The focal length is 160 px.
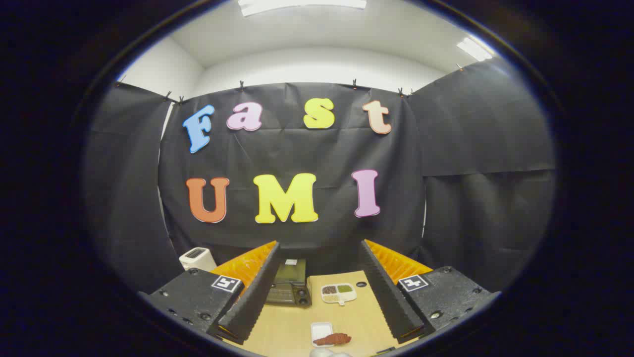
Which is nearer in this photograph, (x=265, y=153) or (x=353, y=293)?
(x=353, y=293)

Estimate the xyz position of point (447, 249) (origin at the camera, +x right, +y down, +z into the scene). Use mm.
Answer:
(743, 466, 624)

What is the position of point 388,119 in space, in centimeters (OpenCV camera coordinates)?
(45.8, -48.0, 94.8)

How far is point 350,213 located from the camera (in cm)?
86.7

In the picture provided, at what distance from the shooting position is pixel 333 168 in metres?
0.902

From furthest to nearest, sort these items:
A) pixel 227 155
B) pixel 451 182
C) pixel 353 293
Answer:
pixel 227 155, pixel 451 182, pixel 353 293

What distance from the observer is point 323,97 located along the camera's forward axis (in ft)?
3.045

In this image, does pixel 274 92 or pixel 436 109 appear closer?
pixel 436 109

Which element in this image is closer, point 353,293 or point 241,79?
point 353,293

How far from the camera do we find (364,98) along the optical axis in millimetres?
966

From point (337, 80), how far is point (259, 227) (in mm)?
1230

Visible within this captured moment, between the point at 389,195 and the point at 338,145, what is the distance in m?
0.458

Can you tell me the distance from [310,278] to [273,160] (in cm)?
79.0

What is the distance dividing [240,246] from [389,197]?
3.126ft

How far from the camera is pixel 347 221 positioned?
860mm

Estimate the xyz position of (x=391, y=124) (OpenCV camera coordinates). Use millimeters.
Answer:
(473, -436, 942)

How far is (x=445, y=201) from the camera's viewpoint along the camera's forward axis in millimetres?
713

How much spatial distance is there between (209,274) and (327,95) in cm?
113.4

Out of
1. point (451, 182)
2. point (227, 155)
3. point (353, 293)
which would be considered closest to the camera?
point (353, 293)

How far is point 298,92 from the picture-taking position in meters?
0.906

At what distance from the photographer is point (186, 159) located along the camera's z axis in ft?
2.534

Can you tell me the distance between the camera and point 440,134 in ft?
2.367

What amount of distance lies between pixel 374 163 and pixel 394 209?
341mm
